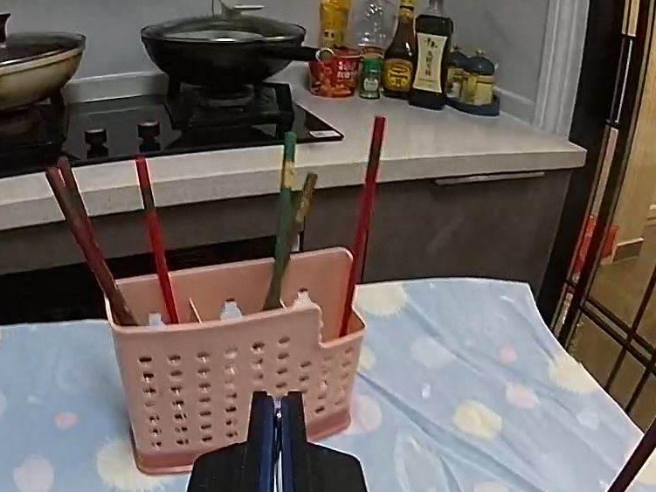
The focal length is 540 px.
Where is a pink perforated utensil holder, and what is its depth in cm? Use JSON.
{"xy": [190, 378], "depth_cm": 35.7}
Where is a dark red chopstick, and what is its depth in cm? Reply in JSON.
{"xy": [370, 173], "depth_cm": 37.5}
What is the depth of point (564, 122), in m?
1.047
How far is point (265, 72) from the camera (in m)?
0.971
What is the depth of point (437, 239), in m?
1.000
